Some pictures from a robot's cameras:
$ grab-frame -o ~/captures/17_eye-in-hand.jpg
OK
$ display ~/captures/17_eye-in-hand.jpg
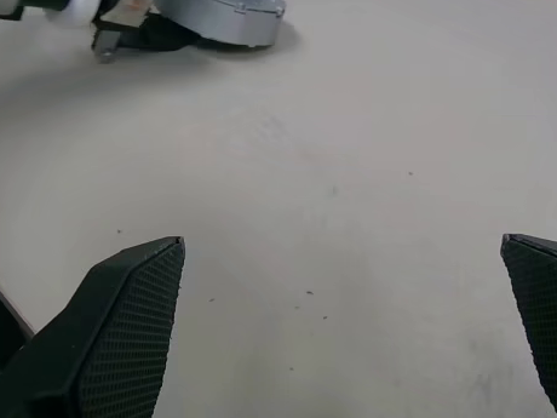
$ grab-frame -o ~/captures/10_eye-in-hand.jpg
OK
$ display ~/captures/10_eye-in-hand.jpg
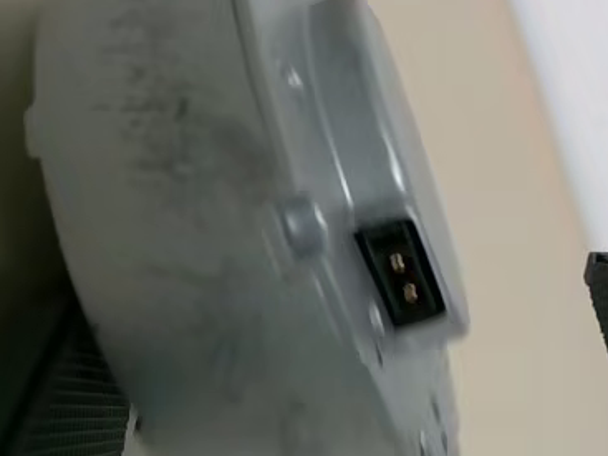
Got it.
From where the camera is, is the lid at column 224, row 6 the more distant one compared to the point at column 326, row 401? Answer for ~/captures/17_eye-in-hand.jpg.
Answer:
Yes
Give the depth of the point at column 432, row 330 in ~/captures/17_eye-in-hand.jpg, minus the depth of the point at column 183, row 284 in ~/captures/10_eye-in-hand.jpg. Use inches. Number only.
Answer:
4.2
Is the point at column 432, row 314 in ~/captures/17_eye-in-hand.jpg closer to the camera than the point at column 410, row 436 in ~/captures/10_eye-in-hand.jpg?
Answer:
No
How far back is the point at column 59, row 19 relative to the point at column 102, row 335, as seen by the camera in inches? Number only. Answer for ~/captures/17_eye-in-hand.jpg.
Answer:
7.4
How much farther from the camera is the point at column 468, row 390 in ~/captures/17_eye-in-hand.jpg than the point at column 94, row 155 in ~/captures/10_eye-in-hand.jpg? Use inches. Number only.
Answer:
3.4
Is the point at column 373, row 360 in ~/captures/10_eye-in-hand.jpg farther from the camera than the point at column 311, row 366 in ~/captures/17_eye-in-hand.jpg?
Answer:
No
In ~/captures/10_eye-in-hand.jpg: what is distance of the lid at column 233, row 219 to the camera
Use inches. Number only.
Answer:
2.5
